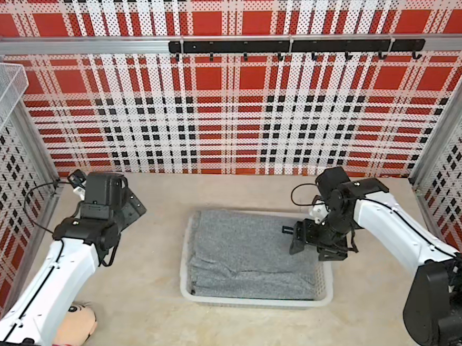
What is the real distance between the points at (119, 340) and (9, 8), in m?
0.794
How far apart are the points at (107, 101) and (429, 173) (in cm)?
99.7
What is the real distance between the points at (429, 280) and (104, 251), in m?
0.472
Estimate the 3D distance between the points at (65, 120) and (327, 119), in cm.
76.3
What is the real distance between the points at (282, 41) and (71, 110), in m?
0.603
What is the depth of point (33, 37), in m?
0.915
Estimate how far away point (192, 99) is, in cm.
106.7
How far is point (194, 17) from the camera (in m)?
0.882
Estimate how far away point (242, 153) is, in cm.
123.8
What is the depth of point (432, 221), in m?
1.185
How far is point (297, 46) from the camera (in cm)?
92.0
